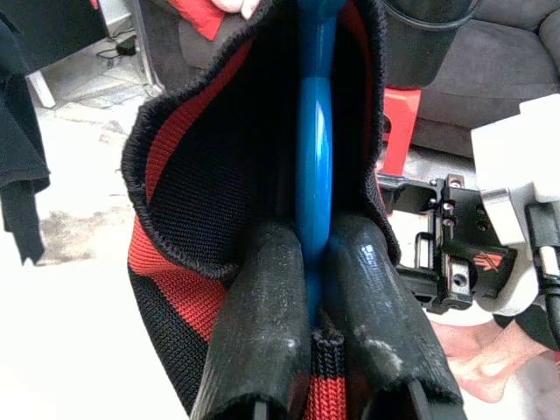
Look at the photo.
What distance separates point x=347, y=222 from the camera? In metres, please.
About 0.084 m
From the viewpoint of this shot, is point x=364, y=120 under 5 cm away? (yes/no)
No
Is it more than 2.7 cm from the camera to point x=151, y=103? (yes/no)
Yes
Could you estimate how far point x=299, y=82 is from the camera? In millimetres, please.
About 80 mm
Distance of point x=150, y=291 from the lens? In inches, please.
About 3.8 in
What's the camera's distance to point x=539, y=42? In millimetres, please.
About 1019 mm
